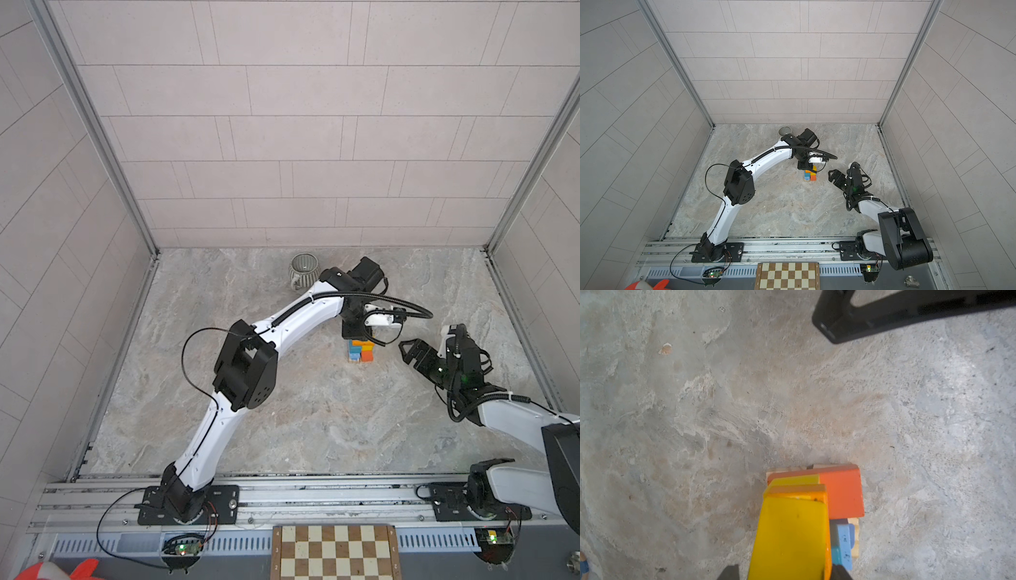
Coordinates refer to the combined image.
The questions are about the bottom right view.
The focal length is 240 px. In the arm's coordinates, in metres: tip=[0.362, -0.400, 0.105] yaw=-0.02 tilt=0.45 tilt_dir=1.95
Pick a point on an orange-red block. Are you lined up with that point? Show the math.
Orange-red block: pixel (843, 498)
Where the gripper would land: (783, 578)
Offset right in the picture ≈ 0.028 m
Offset up in the picture ≈ 0.013 m
Picture right, in the arm's axes = (cos(yaw), sin(yaw)) = (cos(-0.02), sin(-0.02)) = (1.000, -0.020)
Picture up, in the arm's axes = (-sin(yaw), cos(yaw)) = (0.020, 1.000)
Move = offset right · picture right + offset up · picture up = 0.028 · (1.000, -0.020) + 0.013 · (0.020, 1.000) = (0.028, 0.012) m
Target = tip + move = (0.362, -0.400) + (0.028, 0.012) = (0.390, -0.388) m
Length of the move = √(0.028² + 0.012²) = 0.030 m
Lined up (within 0.02 m)? 0.030 ≥ 0.02, so no
